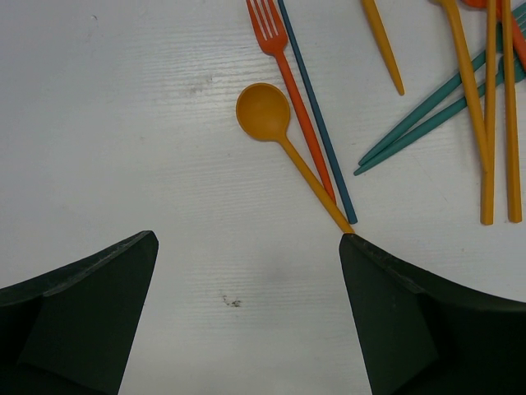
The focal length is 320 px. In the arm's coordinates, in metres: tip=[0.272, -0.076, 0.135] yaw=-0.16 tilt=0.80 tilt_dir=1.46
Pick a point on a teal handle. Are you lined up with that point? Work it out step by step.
Teal handle: at (442, 92)
Where the gripper would land if lowered straight down: (262, 210)
Error right in the picture: about 0.137 m
Error up in the picture: about 0.092 m
Picture right, in the arm's axes = (cos(yaw), sin(yaw)) = (cos(-0.16), sin(-0.16)) = (0.987, -0.159)
Picture up, in the arm's axes = (-sin(yaw), cos(yaw)) = (0.159, 0.987)
Move = error right * picture right + error up * picture up = 0.137 * (0.987, -0.159) + 0.092 * (0.159, 0.987) = (0.150, 0.069) m
New position = tip + move = (0.272, -0.076) + (0.150, 0.069) = (0.422, -0.007) m
Distance to move = sqrt(0.150^2 + 0.069^2) = 0.165 m
Lined up (within 0.02 m)? 0.165 >= 0.02, so no
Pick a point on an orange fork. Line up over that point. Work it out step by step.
Orange fork: at (269, 29)
Where the gripper would land if lowered straight down: (262, 210)
Error right in the picture: about 0.005 m
Error up in the picture: about 0.143 m
Picture right, in the arm's axes = (cos(yaw), sin(yaw)) = (cos(-0.16), sin(-0.16)) = (0.987, -0.159)
Picture up, in the arm's axes = (-sin(yaw), cos(yaw)) = (0.159, 0.987)
Move = error right * picture right + error up * picture up = 0.005 * (0.987, -0.159) + 0.143 * (0.159, 0.987) = (0.028, 0.140) m
New position = tip + move = (0.272, -0.076) + (0.028, 0.140) = (0.300, 0.064) m
Distance to move = sqrt(0.028^2 + 0.140^2) = 0.143 m
Lined up before the move (within 0.02 m)? 0.143 >= 0.02, so no
